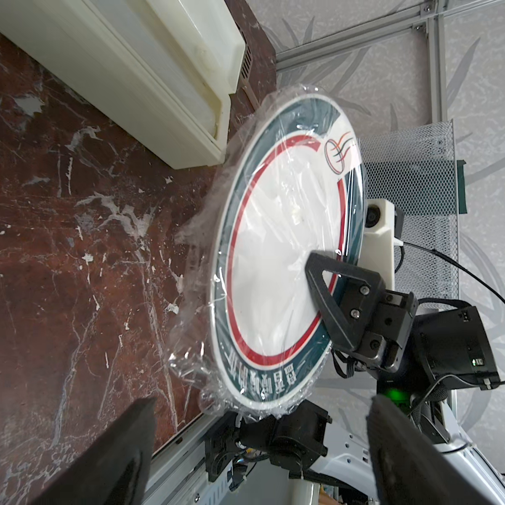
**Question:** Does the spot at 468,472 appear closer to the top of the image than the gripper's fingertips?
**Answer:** no

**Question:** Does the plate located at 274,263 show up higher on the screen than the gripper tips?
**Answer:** yes

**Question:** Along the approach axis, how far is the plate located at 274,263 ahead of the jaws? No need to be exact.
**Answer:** about 9 cm

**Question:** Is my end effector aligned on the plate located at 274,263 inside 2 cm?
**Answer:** yes

